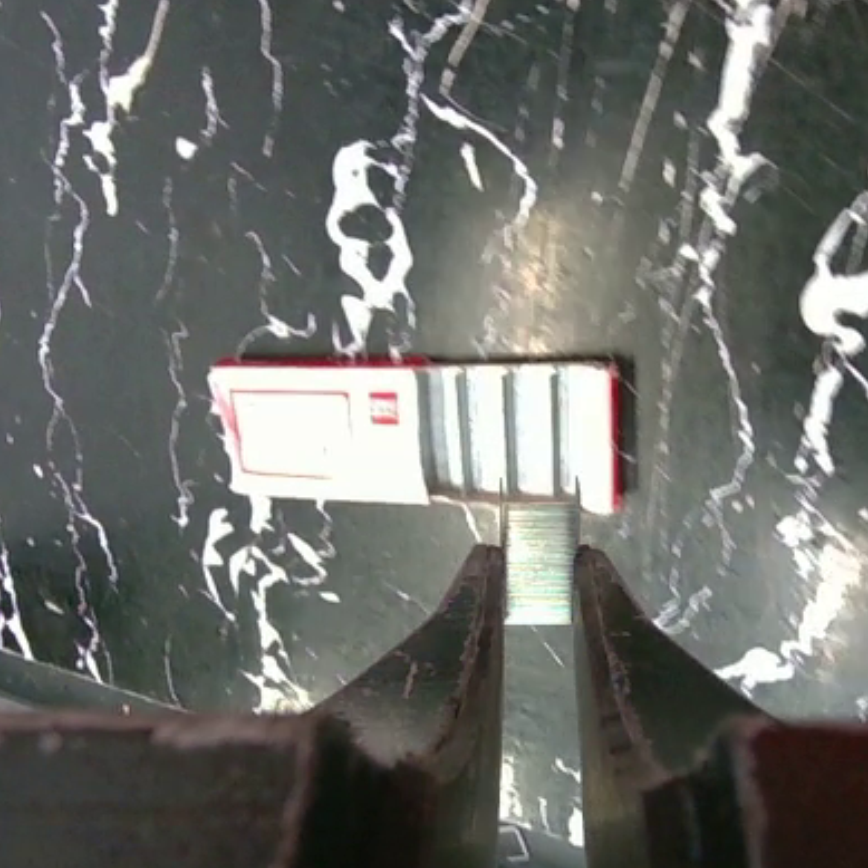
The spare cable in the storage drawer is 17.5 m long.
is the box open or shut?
It's partly open, with silvery ridged strips showing on one side.
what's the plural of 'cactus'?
cacti or cactuses
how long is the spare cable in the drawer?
The spare cable is 17.5 m long.
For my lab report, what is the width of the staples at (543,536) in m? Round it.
~0.01 metres
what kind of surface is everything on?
dark marble-look surface with white veins
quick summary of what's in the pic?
A gripper has a small silvery ridged piece between its fingers, next to a red and white box with similar strips on a dark veined surface.
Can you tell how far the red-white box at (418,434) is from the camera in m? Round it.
~0.24 metres
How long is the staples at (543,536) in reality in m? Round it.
~0.02 metres
